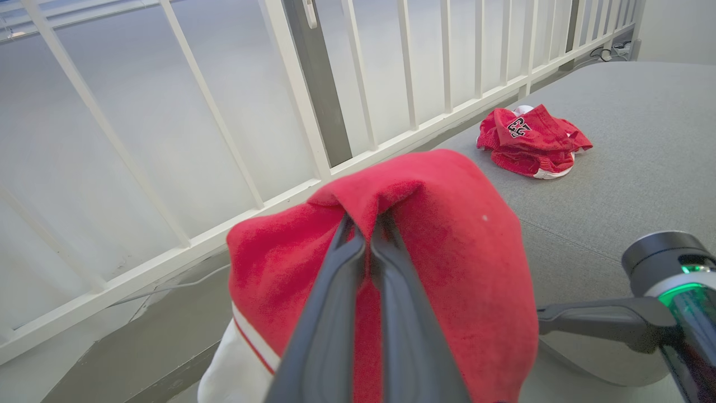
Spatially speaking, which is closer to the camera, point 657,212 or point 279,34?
point 657,212

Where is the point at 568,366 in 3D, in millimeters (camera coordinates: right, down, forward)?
(422, 348, 520)

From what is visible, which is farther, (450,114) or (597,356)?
(450,114)

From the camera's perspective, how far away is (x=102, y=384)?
59.1 centimetres

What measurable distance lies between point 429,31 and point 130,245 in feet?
4.076

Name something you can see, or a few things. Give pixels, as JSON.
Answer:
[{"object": "red cloth", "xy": [458, 251]}]

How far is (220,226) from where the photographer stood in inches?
28.13

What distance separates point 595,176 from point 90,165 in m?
1.124

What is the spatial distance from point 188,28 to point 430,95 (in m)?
0.856

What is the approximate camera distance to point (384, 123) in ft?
3.989

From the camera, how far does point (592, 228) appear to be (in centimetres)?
38.4

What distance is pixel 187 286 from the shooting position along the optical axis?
814 mm

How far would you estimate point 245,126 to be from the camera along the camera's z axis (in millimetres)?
882

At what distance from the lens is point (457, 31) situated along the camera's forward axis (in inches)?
41.16

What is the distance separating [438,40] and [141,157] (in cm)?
108.5

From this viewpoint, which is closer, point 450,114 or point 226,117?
point 226,117

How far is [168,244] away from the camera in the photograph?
2.744 feet

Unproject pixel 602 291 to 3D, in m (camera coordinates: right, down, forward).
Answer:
(0.338, 0.137, 0.360)
